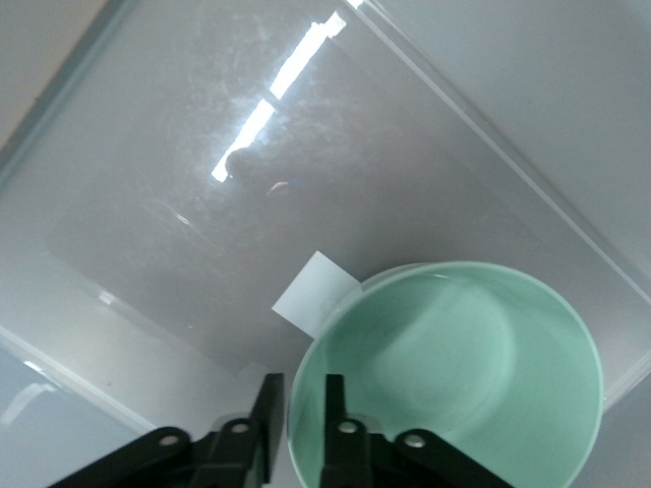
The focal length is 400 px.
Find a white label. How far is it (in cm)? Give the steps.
Location: (313, 292)
Edges: (293, 325), (339, 266)
Apparent size = sqrt((339 - 293)^2 + (325 - 266)^2) = 75 px
Real size: about 3.5 cm
Distance = focal length * real size / apparent size = 400 * 3.5 / 75 = 18.7 cm
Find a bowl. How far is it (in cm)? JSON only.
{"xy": [457, 376], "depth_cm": 19.6}
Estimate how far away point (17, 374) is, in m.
0.181
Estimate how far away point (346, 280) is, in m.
0.182
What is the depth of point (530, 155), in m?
0.175
